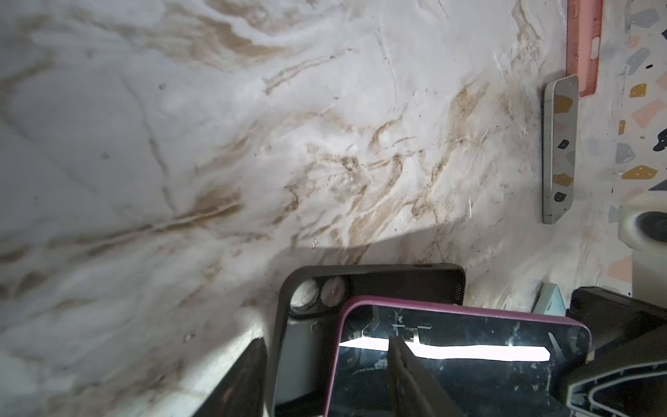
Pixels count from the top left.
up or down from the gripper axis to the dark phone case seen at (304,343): Down
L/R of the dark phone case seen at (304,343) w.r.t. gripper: Left
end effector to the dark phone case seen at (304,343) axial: 2 centimetres
